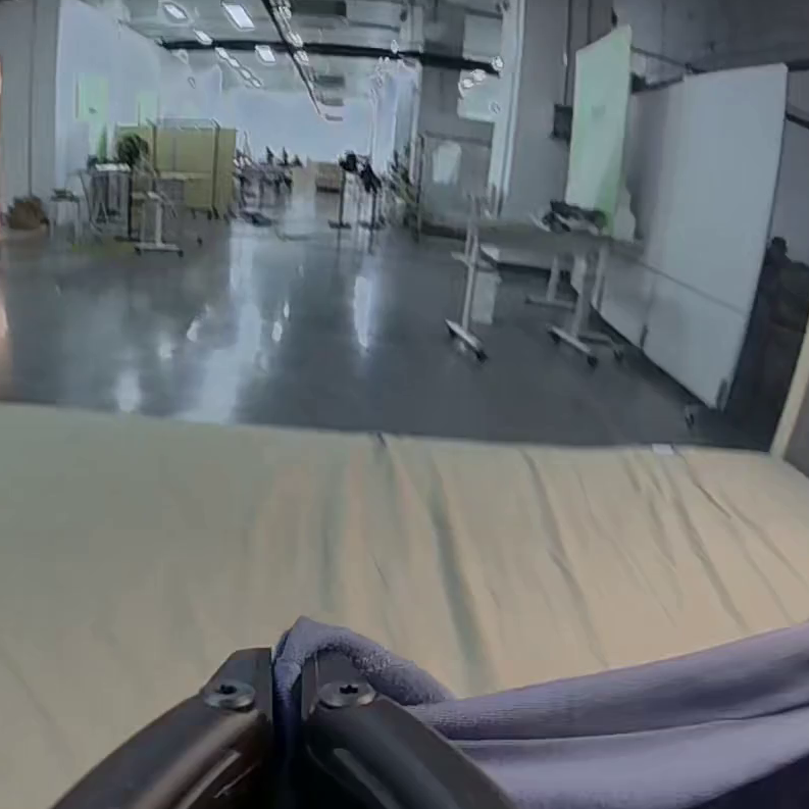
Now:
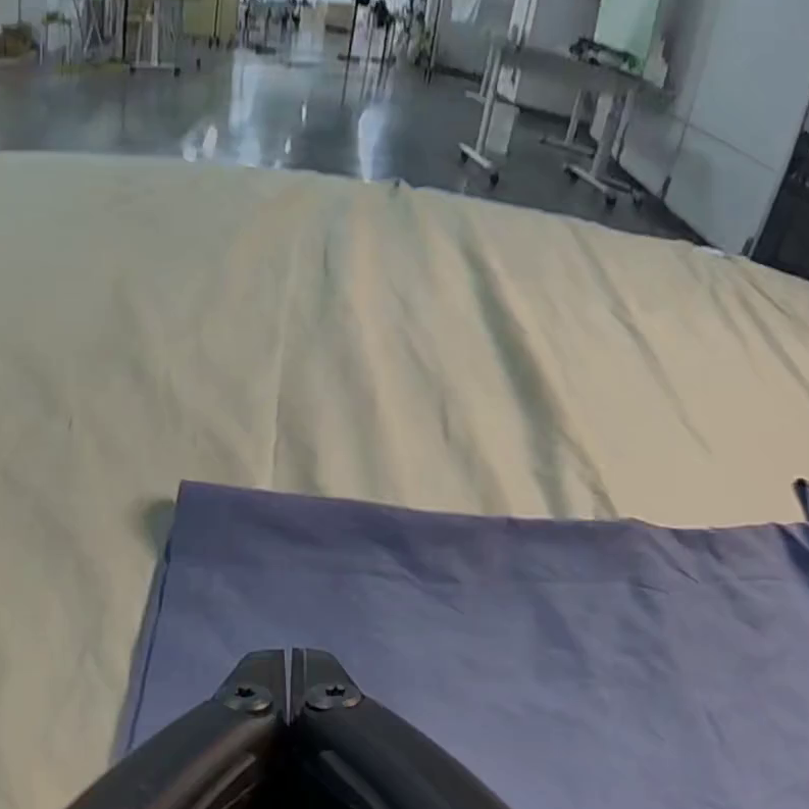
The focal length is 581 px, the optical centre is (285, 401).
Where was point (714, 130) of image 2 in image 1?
[682, 277]
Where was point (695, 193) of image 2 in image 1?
[670, 339]
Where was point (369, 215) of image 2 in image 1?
[358, 481]
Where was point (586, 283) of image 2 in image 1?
[532, 526]
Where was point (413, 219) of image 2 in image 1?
[393, 480]
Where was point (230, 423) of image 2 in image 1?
hidden
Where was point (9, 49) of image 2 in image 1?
[21, 221]
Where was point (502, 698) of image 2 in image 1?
out of view
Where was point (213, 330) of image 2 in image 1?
[247, 617]
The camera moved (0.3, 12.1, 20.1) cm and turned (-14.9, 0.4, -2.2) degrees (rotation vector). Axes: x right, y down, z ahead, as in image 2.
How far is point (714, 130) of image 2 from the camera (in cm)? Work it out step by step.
Same point in image 1: (682, 277)
Lens distortion: too large to triangulate
Depth by eye ~ 233.1 cm
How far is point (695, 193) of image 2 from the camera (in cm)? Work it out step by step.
Same point in image 1: (670, 339)
Lens distortion: too large to triangulate
Depth by eye ~ 253.7 cm
